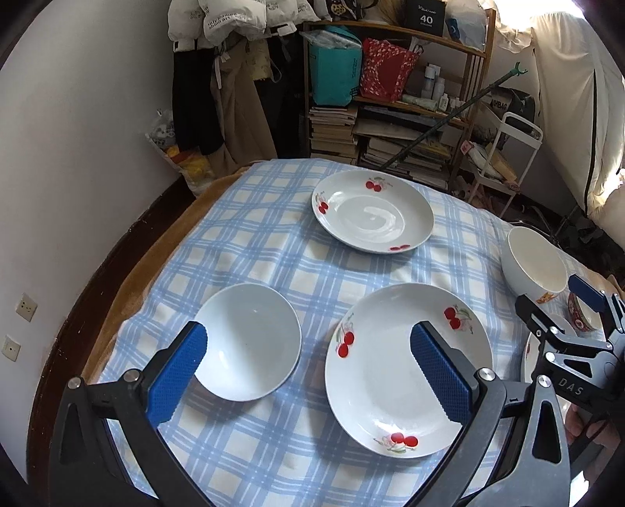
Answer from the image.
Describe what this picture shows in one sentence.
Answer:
Gripper jaws with blue pads are seen over a bed or table covered with a checked cloth and set with white dishes, with a cluttered shelf and hanging clothes behind.
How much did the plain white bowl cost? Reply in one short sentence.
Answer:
I can't tell its price from the photo.
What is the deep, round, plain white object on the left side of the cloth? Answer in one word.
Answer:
Bowl
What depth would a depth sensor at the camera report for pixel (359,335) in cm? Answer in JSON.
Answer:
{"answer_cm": 24.3}
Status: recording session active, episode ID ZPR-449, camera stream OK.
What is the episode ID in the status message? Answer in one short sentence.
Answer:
The episode ID is ZPR-449.
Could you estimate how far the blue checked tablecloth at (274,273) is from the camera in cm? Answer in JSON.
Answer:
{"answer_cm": 29.3}
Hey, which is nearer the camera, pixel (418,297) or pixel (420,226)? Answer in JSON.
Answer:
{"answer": "pixel (418,297)"}
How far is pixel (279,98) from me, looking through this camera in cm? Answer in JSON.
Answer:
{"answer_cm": 90.2}
